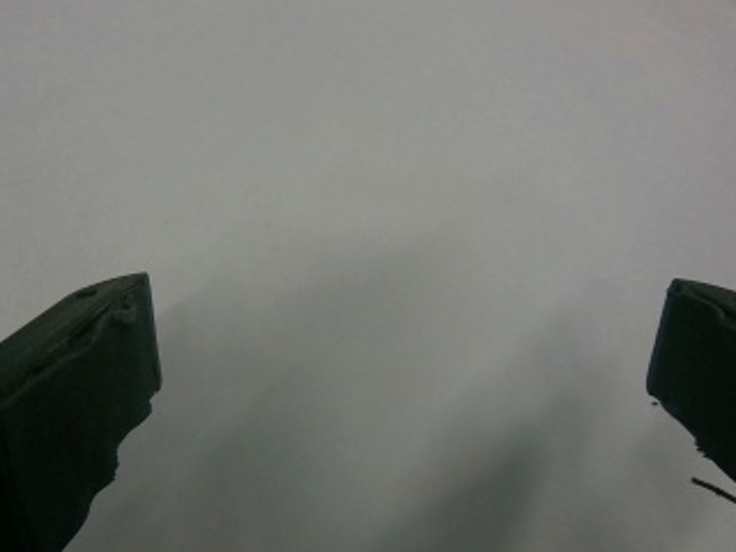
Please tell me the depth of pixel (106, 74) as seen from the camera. Pixel (106, 74) sits about 17.1 centimeters away.
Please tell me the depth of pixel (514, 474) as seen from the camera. Pixel (514, 474) sits about 11.4 centimeters away.
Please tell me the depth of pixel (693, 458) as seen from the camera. Pixel (693, 458) sits about 11.8 centimeters away.
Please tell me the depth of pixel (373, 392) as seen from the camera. Pixel (373, 392) sits about 12.1 centimeters away.
